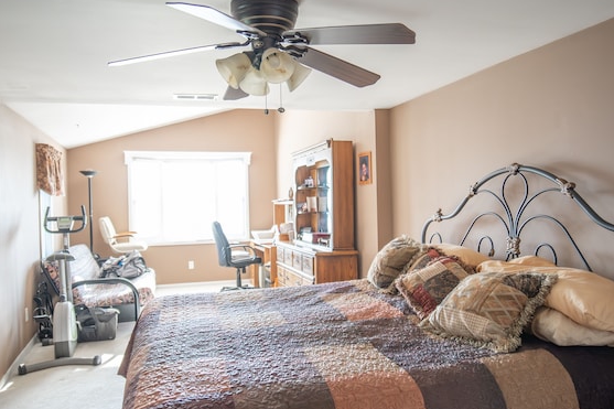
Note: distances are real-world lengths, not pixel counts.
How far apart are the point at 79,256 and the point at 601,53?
516cm

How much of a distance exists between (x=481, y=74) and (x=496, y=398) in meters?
2.20

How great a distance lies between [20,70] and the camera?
2732 mm

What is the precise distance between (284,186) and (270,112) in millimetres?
1296

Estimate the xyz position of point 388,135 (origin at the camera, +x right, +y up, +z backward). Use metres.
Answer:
(0.77, 0.66, -4.18)

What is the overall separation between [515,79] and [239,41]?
5.53ft

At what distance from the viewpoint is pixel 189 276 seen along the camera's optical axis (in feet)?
22.7

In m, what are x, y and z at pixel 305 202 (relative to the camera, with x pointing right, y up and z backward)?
(-0.02, 0.03, -5.26)

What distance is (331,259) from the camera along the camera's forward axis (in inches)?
172

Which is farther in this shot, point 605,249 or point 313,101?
point 313,101

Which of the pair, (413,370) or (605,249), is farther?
(605,249)

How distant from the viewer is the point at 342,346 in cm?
186

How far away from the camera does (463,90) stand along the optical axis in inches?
125

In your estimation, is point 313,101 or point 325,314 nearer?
point 325,314

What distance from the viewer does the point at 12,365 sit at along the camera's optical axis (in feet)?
11.3

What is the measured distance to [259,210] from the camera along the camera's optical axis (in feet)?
24.0

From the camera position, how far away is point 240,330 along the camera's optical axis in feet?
6.84

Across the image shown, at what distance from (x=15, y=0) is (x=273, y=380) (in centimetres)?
183

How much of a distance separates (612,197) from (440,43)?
1.17 m

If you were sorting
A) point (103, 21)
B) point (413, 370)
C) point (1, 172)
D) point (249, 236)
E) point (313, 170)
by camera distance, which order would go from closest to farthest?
point (413, 370), point (103, 21), point (1, 172), point (313, 170), point (249, 236)

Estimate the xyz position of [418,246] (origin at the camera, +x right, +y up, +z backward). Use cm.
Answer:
(73, -27, -290)

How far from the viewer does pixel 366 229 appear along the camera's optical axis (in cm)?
432

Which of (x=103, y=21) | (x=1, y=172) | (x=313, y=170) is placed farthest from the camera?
(x=313, y=170)
